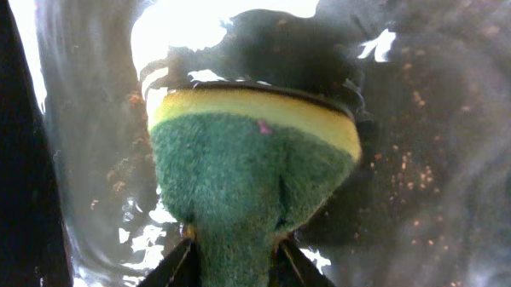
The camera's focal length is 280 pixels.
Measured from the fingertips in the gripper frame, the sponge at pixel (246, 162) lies 0.4 centimeters right, 3.4 centimeters up and 0.3 centimeters forward.
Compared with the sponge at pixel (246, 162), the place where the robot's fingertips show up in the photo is lower.
